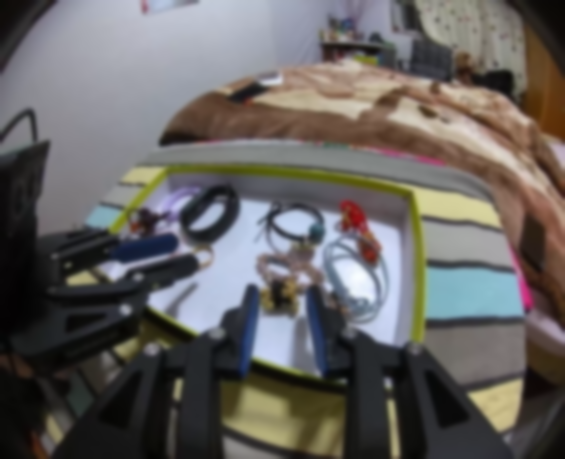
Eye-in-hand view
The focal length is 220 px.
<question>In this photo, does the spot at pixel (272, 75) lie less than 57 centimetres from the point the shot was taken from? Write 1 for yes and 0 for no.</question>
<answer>0</answer>
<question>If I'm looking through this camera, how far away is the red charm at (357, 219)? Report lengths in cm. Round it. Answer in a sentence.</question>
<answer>The red charm at (357, 219) sits about 17 centimetres away.</answer>
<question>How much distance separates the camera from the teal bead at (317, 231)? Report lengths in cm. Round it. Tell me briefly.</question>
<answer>Approximately 17 centimetres.</answer>
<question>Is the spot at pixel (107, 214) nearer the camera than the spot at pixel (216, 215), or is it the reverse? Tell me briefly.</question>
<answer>Looks like the spot at pixel (216, 215).</answer>
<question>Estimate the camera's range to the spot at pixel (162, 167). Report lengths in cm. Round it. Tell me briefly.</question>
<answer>About 31 centimetres.</answer>
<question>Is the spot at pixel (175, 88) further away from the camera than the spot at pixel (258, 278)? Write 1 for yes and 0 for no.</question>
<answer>1</answer>
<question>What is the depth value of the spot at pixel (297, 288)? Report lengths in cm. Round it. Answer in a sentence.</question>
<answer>It's 15 centimetres away.</answer>
